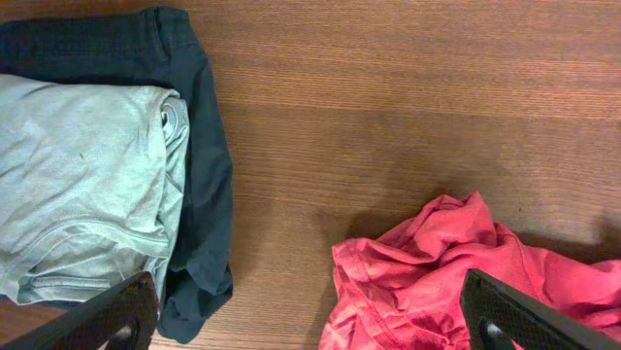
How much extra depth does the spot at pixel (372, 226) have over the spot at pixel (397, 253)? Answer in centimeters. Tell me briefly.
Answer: Around 4.6 cm deeper.
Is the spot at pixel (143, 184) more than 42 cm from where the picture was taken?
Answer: No.
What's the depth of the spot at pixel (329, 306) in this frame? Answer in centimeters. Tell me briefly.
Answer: Somewhere near 33.2 cm.
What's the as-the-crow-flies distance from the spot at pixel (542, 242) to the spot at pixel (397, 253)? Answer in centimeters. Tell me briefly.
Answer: Roughly 16.4 cm in a straight line.
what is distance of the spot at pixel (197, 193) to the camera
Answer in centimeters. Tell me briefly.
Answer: Approximately 29.9 cm.
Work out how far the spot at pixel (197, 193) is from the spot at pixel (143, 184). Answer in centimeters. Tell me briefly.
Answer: Roughly 4.9 cm in a straight line.
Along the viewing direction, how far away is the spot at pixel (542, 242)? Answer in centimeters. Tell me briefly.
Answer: Approximately 32.1 cm.
